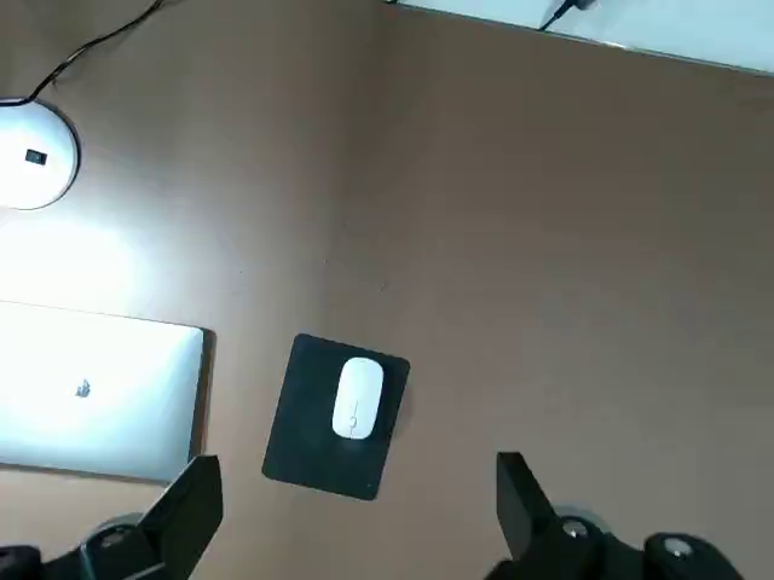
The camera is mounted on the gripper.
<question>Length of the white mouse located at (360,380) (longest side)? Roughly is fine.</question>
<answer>11 cm.</answer>
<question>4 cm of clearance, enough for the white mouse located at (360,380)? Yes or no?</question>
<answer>No.</answer>
